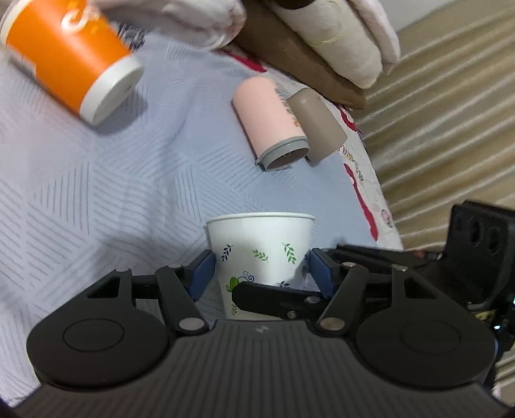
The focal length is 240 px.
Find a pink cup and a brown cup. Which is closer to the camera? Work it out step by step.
Pink cup: at (266, 118), depth ≈ 25.8 cm
Brown cup: at (317, 125), depth ≈ 34.2 cm
Compare the depths: 25.8 < 34.2
Closer to the camera: pink cup
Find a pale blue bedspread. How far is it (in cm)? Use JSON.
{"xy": [96, 192], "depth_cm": 13.9}
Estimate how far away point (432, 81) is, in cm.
90.2
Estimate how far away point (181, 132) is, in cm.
21.7
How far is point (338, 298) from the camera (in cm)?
7.3
